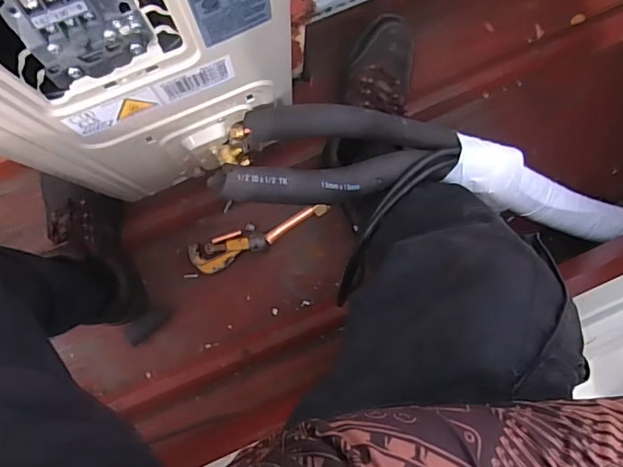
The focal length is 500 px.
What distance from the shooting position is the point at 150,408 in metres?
0.88

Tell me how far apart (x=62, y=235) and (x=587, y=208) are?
30.23 inches

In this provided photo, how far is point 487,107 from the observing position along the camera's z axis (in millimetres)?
872

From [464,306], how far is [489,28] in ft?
2.26

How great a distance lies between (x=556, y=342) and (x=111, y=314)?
649mm

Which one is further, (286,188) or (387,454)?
(286,188)

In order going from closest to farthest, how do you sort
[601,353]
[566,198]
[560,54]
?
[601,353] < [566,198] < [560,54]

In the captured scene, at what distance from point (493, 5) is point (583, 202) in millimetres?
410

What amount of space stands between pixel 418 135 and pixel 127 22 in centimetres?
35.9

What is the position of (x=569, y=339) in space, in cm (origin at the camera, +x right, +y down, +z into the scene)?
(20.0, 8.2, 37.9)

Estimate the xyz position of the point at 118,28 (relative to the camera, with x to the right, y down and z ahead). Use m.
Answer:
(-0.127, -0.135, 0.340)

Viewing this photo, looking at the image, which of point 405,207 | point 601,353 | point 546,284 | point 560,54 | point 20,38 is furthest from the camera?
point 560,54

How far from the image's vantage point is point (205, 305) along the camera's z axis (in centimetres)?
87.9

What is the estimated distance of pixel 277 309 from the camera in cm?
87.4

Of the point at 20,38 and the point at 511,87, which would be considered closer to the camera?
the point at 20,38

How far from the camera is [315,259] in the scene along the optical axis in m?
0.88

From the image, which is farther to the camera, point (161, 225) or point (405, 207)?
point (161, 225)

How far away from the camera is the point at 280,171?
0.55 m

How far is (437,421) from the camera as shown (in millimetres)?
261

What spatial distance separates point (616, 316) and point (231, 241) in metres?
0.59

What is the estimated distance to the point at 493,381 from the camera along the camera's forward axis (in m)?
0.34

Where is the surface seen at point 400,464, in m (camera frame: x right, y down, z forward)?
(0.043, 0.110, 0.236)

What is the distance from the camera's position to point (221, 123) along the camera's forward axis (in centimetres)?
54.6
